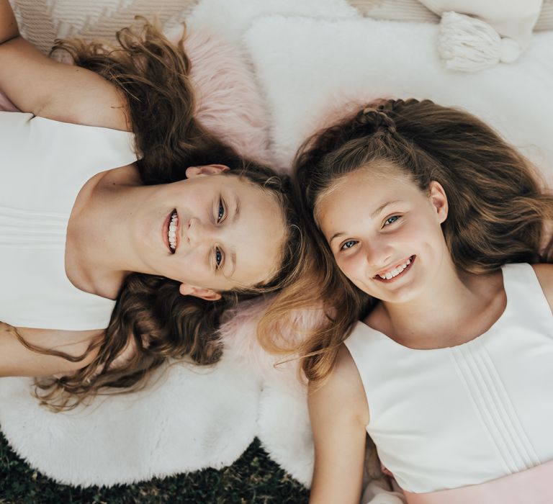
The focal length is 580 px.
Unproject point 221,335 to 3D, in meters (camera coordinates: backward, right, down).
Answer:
(-2.22, -0.21, 0.32)

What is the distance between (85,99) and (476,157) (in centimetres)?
140

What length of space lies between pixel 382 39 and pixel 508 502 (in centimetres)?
170

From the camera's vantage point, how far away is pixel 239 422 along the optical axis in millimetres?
2217

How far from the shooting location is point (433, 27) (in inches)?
89.7

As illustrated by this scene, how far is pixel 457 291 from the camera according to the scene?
6.56 feet

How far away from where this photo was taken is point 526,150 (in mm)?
2197

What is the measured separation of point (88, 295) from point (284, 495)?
1053 mm

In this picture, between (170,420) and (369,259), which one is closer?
(369,259)

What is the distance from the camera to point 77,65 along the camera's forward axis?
82.9 inches

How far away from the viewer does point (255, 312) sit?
2.20 meters

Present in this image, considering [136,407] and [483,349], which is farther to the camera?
[136,407]

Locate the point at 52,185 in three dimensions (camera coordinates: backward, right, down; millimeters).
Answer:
(-1994, -765, -228)

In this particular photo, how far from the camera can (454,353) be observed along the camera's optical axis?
1.91 m

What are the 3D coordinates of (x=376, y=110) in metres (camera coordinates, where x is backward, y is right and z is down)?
(-2.04, 0.35, -0.50)

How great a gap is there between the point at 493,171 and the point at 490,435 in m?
0.91

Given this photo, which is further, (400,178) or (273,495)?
(273,495)

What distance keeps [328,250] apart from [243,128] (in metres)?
0.56

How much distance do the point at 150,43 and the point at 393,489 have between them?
72.7 inches

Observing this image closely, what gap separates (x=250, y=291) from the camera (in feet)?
6.89

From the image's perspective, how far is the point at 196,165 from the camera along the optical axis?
2166 mm
